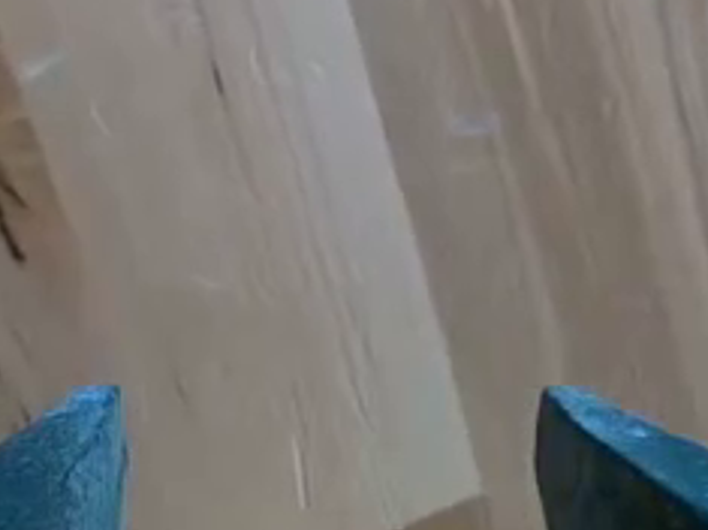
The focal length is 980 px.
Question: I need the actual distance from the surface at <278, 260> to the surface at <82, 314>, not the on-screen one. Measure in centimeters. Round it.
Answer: Around 3 cm.

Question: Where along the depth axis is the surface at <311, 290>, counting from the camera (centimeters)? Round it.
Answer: About 13 cm from the camera.

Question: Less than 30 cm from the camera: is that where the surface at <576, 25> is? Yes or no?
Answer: Yes.

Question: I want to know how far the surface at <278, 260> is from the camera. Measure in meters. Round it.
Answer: 0.13 m.

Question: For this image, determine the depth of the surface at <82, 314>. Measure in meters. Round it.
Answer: The surface at <82, 314> sits about 0.12 m away.

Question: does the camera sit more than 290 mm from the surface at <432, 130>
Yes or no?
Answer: No.

